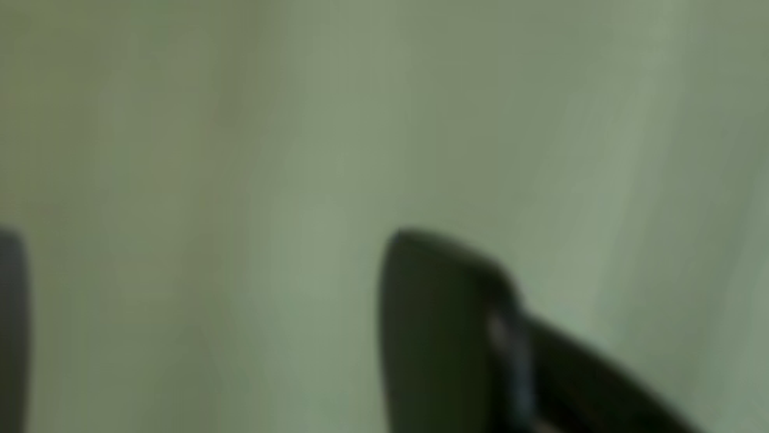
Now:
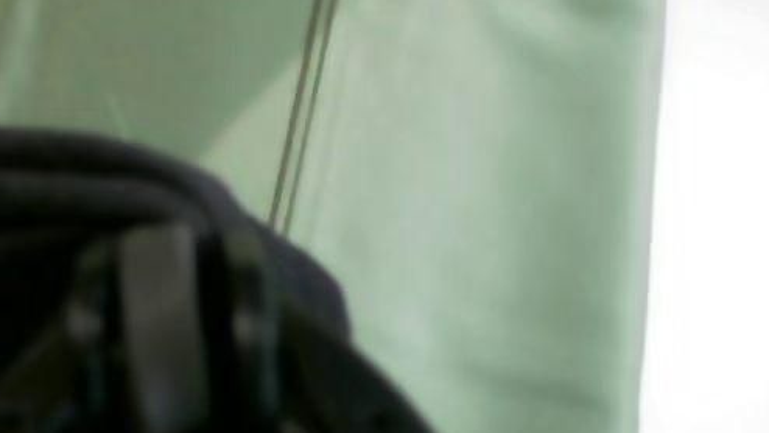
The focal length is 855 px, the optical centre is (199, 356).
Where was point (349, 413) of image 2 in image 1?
on the gripper
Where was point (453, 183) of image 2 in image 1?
out of view
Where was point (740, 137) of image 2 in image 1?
out of view
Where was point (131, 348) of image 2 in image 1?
on the gripper
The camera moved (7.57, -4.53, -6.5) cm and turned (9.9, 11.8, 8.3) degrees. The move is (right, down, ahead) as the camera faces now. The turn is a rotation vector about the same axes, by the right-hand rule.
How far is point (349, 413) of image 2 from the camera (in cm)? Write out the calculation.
In image 1: it moves with the camera, so can't triangulate
Depth ≈ 8.4 cm
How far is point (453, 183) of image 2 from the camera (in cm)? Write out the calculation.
In image 1: out of view, so can't triangulate
Depth ≈ 34.6 cm
